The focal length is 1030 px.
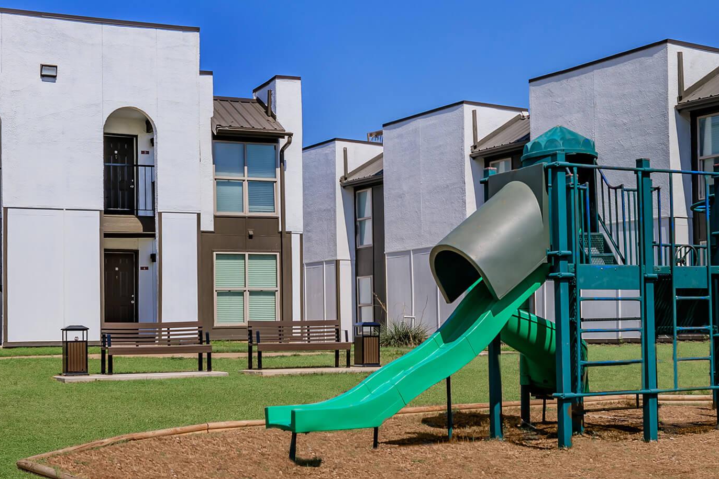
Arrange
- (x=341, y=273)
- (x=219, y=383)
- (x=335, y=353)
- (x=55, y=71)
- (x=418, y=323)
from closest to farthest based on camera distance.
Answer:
(x=219, y=383) < (x=335, y=353) < (x=55, y=71) < (x=418, y=323) < (x=341, y=273)

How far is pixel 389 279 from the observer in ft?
132

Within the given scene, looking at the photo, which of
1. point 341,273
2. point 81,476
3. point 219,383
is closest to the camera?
point 81,476

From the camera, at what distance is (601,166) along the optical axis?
982 centimetres

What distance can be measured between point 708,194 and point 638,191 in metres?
2.00

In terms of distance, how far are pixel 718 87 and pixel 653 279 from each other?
19.4 meters

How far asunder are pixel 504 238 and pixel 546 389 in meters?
2.01

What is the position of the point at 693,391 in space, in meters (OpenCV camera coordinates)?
(4.69, 2.14, 14.31)

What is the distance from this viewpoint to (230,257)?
99.2 feet

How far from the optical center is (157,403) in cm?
1395

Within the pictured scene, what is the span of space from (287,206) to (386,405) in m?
22.2

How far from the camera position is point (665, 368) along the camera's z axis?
1855cm

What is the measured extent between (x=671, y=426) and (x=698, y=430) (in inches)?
17.6

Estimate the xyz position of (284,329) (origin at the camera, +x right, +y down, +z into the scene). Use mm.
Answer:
(-1676, 2021, 23100)

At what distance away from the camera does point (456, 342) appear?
9546 millimetres

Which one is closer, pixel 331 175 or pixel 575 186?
pixel 575 186

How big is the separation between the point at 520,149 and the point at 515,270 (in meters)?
23.0

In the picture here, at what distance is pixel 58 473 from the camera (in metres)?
8.42

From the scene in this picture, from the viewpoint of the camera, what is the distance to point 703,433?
35.2ft

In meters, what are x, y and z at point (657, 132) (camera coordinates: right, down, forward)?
(8.37, -3.01, 28.54)

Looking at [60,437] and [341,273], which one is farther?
[341,273]

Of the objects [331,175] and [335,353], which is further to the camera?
[331,175]

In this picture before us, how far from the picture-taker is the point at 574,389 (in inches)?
403
